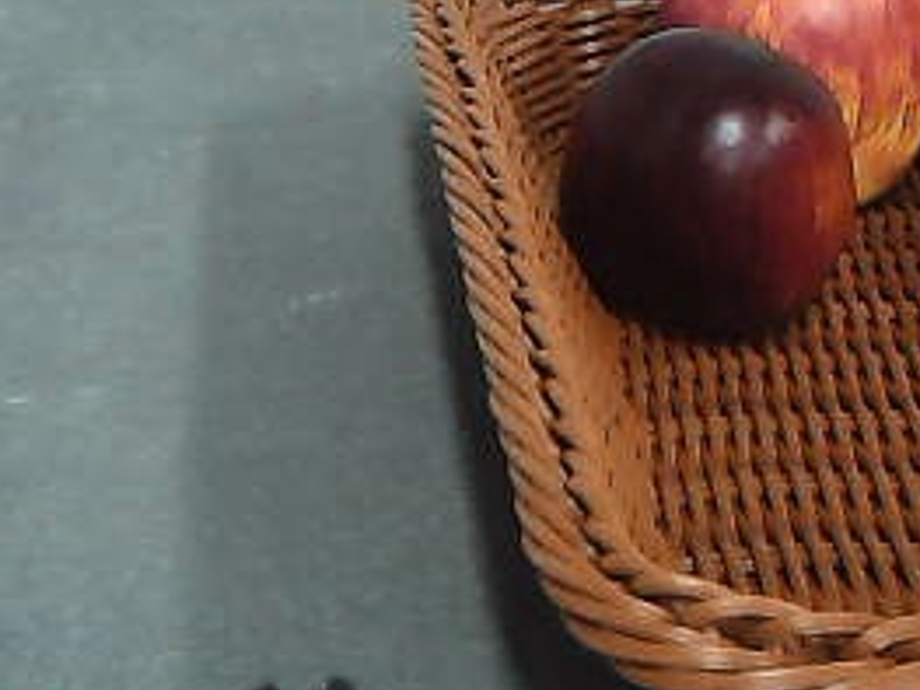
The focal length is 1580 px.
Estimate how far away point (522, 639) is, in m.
0.296
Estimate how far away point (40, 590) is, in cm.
31.5
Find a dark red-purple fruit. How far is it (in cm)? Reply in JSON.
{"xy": [704, 173], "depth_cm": 33.0}
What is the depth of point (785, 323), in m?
0.361
